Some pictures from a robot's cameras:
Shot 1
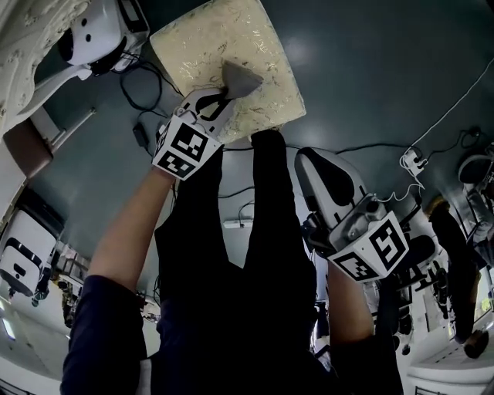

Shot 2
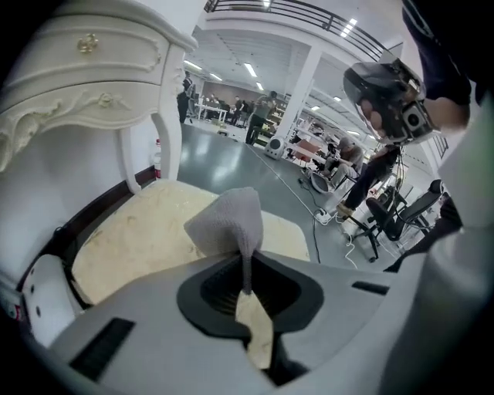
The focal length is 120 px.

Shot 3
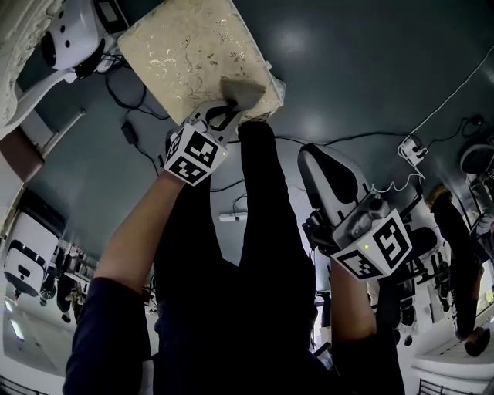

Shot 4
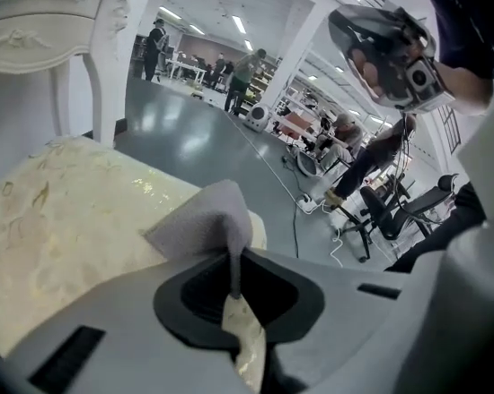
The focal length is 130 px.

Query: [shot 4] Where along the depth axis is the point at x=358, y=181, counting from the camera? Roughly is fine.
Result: Maybe 1.3 m.
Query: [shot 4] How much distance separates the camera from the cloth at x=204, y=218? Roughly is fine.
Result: It's 0.1 m away.
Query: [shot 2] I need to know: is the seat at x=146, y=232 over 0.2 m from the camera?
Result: nope
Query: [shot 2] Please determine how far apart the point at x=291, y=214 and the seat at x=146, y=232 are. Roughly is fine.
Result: About 1.0 m apart.
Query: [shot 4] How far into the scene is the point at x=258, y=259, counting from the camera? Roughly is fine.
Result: Around 0.1 m.
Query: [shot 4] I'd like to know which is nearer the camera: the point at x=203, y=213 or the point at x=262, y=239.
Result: The point at x=203, y=213 is the nearer one.
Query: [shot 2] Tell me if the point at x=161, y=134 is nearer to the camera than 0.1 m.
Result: nope
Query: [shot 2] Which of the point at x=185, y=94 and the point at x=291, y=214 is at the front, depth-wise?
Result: The point at x=291, y=214 is nearer the lens.
